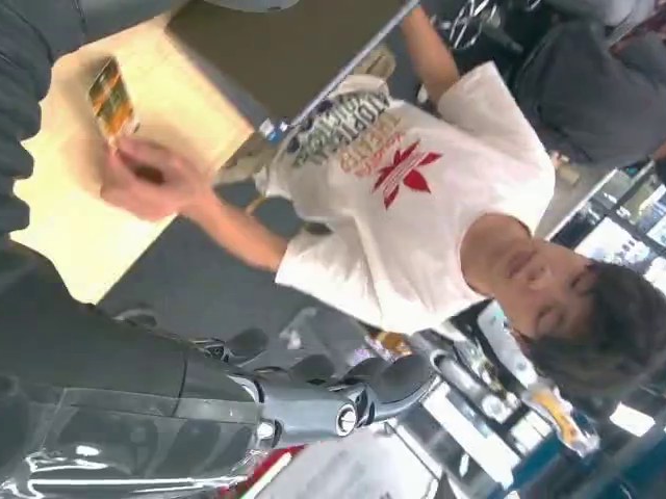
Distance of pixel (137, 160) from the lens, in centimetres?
46.6 cm
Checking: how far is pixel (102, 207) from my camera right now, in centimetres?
50.6 cm
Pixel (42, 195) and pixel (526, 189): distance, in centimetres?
66.0 cm
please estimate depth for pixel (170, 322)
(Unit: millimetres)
2200 mm
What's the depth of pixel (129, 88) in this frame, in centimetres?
43.8 cm
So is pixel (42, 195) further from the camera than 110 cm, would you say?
no
